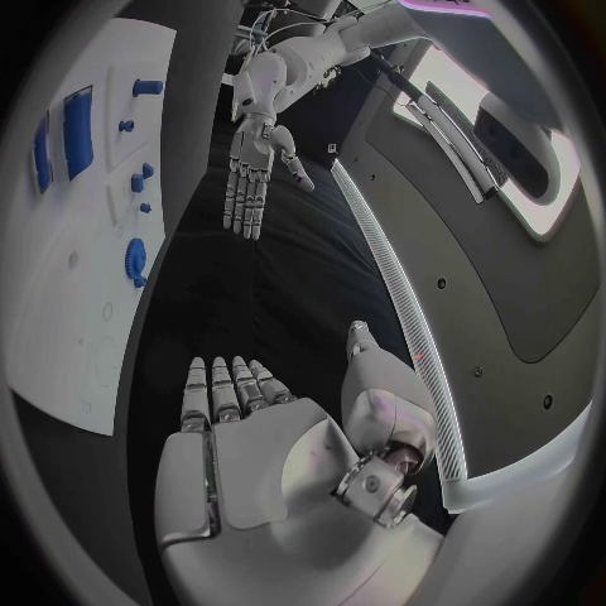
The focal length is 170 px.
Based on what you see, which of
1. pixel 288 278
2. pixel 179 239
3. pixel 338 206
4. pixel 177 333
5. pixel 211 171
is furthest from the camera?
pixel 338 206

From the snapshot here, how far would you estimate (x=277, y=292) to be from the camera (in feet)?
3.03

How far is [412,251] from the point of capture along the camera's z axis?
4.900ft

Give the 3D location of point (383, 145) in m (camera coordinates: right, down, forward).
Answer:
(1.232, -1.854, 1.916)

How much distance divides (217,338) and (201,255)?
0.38m

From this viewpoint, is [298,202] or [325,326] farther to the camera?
[298,202]

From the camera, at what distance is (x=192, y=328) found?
0.59 meters

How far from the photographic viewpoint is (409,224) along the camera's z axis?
152.9 cm

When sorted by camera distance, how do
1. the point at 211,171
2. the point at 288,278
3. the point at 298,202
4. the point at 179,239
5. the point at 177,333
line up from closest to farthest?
the point at 177,333, the point at 179,239, the point at 288,278, the point at 211,171, the point at 298,202

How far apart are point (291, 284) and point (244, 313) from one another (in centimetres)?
34.8

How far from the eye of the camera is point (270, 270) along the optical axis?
3.226ft

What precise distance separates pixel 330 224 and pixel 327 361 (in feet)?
4.31

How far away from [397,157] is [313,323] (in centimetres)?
213.0

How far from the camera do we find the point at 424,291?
1.33 meters

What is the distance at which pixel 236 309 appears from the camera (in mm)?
743

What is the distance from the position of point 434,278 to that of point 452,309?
28.6 cm

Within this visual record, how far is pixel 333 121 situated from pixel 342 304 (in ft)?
10.15

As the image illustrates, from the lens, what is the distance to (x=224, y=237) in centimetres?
90.9

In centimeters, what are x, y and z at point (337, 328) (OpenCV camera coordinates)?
(23.3, 12.7, 101.3)

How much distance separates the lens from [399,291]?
1543 mm

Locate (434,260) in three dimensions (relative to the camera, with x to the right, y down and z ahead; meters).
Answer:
(1.244, -0.311, 1.251)

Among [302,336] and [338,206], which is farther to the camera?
[338,206]

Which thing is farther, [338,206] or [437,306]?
[338,206]
